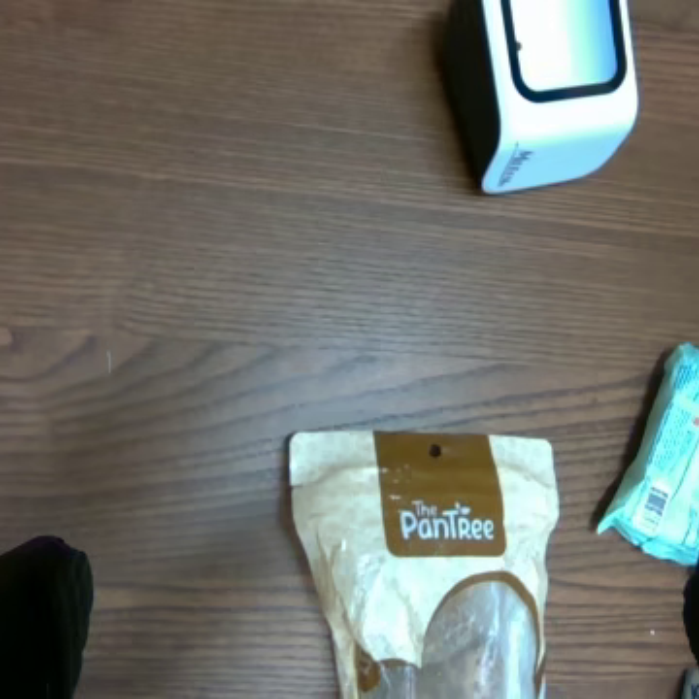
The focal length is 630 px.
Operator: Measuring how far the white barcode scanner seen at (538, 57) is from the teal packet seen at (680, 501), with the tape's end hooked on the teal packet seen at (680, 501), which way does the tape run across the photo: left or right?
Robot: left
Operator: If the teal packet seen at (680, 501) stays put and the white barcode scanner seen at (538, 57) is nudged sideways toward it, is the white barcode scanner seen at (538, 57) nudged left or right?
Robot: right
